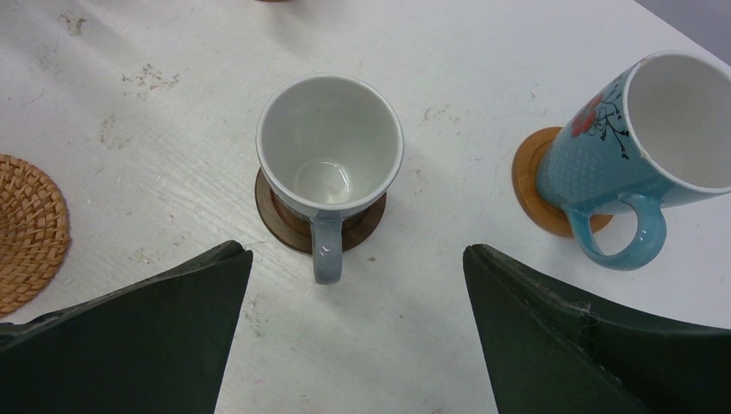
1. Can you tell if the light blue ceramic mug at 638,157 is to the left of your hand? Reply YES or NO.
NO
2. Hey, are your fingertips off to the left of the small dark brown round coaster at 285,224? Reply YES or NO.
NO
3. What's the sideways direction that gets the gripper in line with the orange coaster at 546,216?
Right
